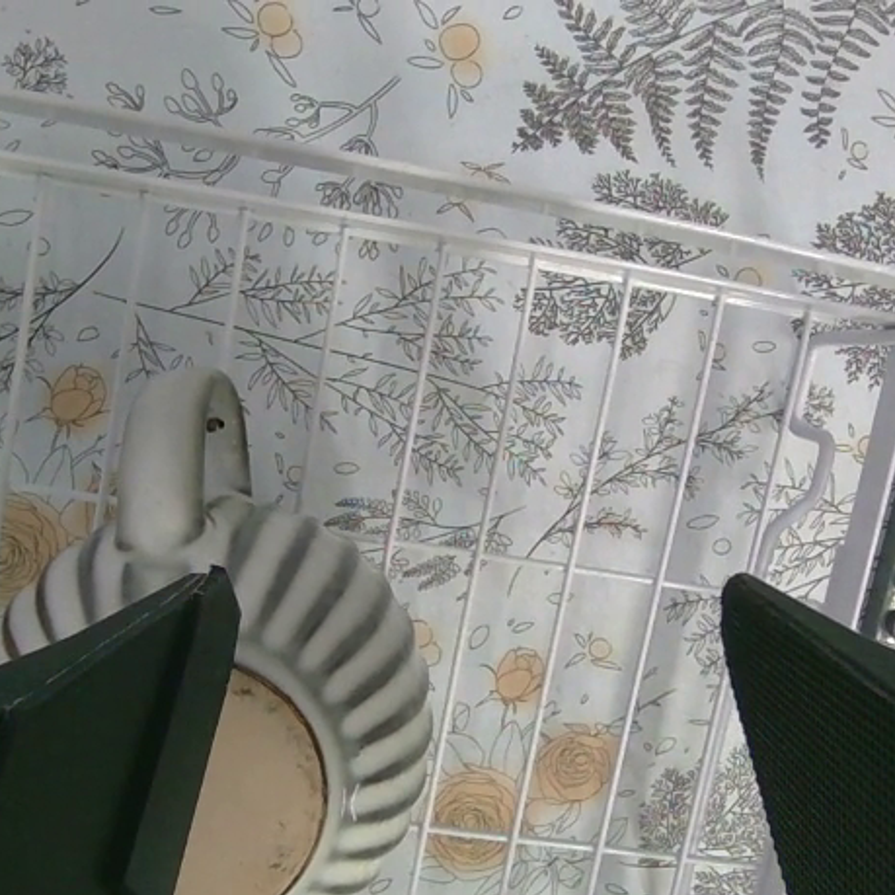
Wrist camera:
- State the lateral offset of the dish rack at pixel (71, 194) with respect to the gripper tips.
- Left: 0.128 m.
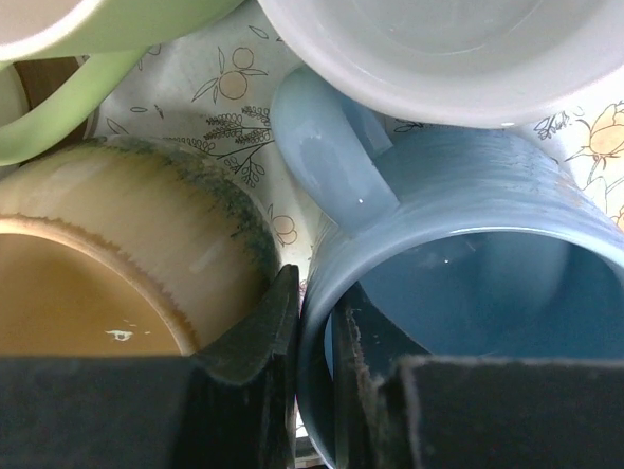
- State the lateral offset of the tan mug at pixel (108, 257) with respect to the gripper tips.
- Left: 0.049 m.
